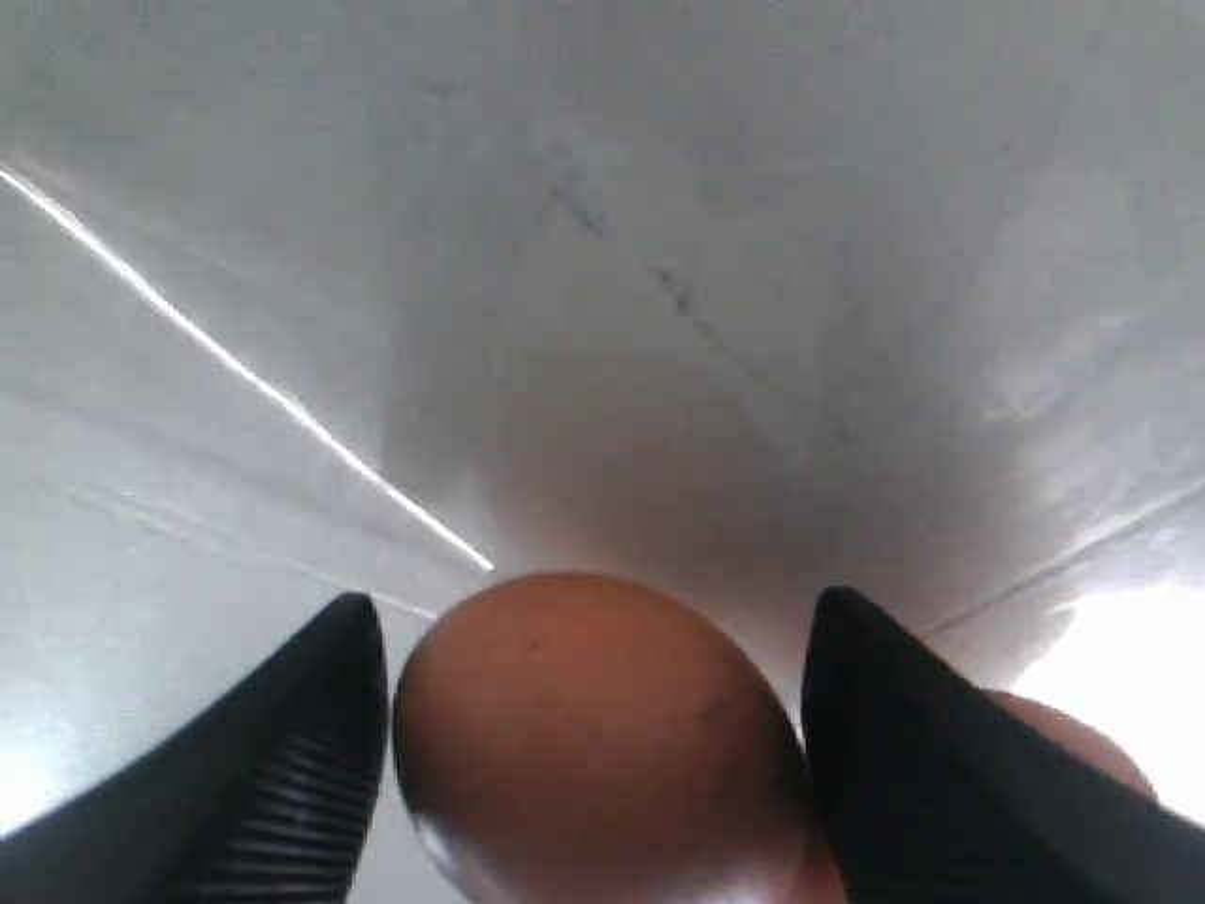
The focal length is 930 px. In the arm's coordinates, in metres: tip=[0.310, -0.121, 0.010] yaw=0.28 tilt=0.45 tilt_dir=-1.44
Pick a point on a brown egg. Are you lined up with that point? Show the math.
Brown egg: pixel (599, 754)
Where the gripper would land: (595, 659)
Gap right in the picture ≈ 0.002 m
Gap up in the picture ≈ 0.013 m (as if seen from straight overhead; perspective puts the point's pixel below the landing spot)
Picture right, in the arm's axes = (cos(yaw), sin(yaw)) = (cos(0.28), sin(0.28)) = (0.961, 0.276)
Picture up, in the arm's axes = (-sin(yaw), cos(yaw)) = (-0.276, 0.961)
Move = gap right × picture right + gap up × picture up = 0.002 × (0.961, 0.276) + 0.013 × (-0.276, 0.961) = (-0.002, 0.013) m
New position = tip + move = (0.310, -0.121) + (-0.002, 0.013) = (0.308, -0.108) m
Distance to move = √((-0.002)² + 0.013²) = 0.013 m
Lined up (within 0.02 m)? 0.013 < 0.02, so yes
